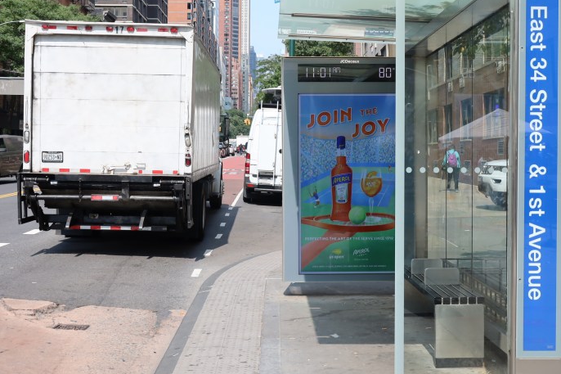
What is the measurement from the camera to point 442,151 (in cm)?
724

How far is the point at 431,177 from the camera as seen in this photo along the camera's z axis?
7948 mm

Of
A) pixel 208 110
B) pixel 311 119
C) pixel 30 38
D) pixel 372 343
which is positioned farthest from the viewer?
pixel 208 110

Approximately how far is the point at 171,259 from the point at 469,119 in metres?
7.40

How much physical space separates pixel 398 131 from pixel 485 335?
2026 millimetres

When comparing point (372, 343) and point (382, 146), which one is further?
point (382, 146)

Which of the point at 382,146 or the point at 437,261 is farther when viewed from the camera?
the point at 382,146

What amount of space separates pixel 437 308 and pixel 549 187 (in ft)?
4.83

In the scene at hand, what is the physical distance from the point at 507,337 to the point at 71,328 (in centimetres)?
449

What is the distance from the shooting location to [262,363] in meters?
6.41

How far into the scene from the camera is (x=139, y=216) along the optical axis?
13.0 metres

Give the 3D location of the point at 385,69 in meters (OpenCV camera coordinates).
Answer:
(1.15, -1.28, 8.99)

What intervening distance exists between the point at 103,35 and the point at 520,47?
346 inches

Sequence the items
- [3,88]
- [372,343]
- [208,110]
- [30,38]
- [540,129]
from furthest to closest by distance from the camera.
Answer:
[3,88]
[208,110]
[30,38]
[372,343]
[540,129]

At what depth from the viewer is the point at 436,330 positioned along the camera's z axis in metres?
5.95

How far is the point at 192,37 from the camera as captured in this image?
41.8 ft

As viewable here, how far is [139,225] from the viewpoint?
12.8 m

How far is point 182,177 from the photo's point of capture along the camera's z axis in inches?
495

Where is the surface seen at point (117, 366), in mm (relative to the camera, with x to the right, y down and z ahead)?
(-1324, 1452, 6794)

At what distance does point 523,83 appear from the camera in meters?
4.81

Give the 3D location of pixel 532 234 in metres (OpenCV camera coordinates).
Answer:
(1.47, 0.28, 4.85)

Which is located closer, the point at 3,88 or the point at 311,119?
the point at 311,119

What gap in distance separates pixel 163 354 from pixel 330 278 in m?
2.65
